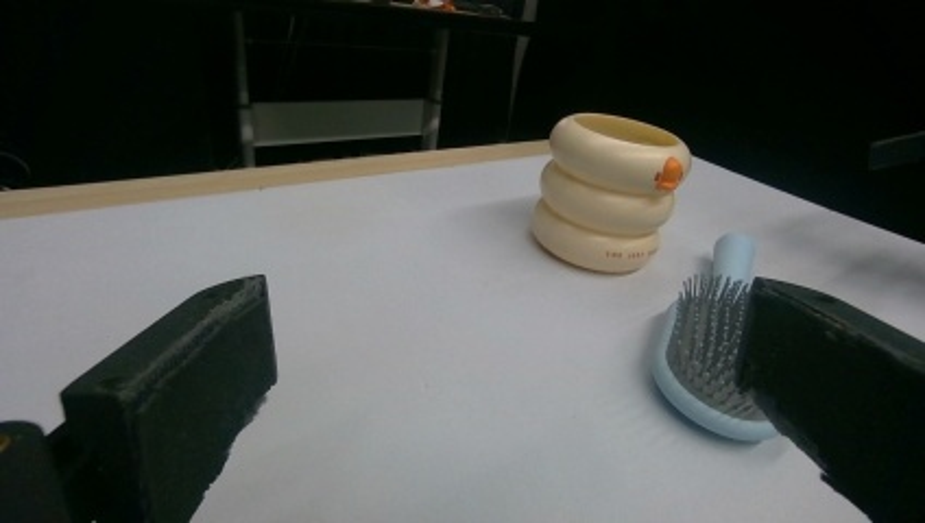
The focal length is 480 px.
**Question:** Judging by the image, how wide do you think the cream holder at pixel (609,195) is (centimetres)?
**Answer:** 9.8 cm

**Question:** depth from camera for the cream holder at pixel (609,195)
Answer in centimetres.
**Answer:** 32.7 cm

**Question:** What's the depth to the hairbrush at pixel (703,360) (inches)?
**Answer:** 9.7 in

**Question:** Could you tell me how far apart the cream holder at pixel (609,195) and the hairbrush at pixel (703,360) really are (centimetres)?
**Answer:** 13.0 cm

